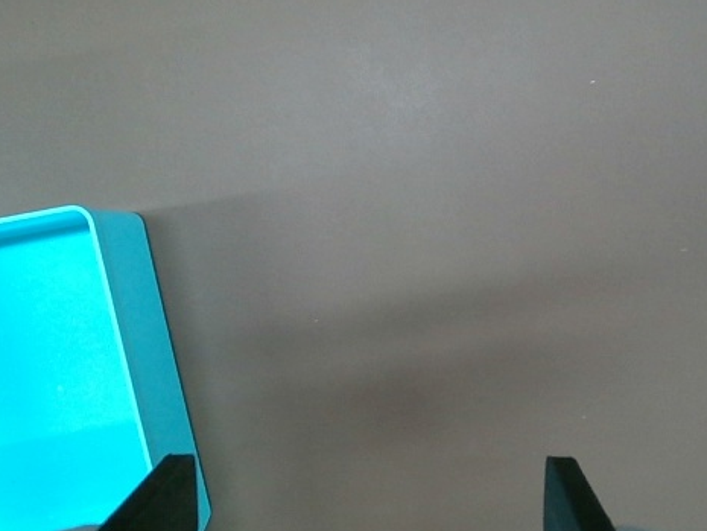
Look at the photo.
1. Give me the range from the camera to the spot at (158, 171). A rough figure will do. Spell it out.
Fifty-three centimetres
2. Give me the range from the camera to the spot at (504, 44). A rough figure will do. Spell it out.
Forty-nine centimetres
3. Give me the range from the camera to the spot at (502, 101). A rough figure will do. Spell it out.
Fifty centimetres
4. Give me the range from the camera to the spot at (487, 267). A rough figure will do. Spell it out.
Fifty-two centimetres
5. Give me the range from the camera to the spot at (608, 113). A rough figure will do. Spell it out.
Forty-nine centimetres
6. Give me the range from the camera to the spot at (382, 472). A rough figure will do. Spell it out.
Fifty-six centimetres
7. The spot at (184, 113): less than 67 centimetres from camera? Write 1 for yes and 0 for no.
1
